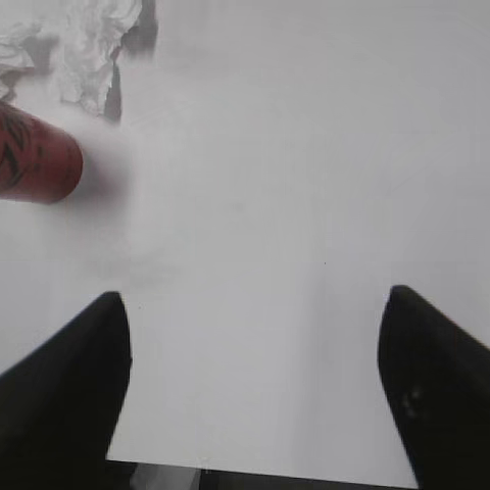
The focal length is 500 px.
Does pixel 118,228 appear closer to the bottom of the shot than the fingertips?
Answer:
No.
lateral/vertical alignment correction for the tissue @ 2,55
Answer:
Needs 0.165 meters left and 0.037 meters up to point at the tissue @ 2,55.
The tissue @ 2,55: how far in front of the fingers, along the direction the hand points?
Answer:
Around 0.260 meters forward.
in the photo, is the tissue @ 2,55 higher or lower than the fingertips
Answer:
In the photo, the tissue @ 2,55 appears higher than the fingertips.
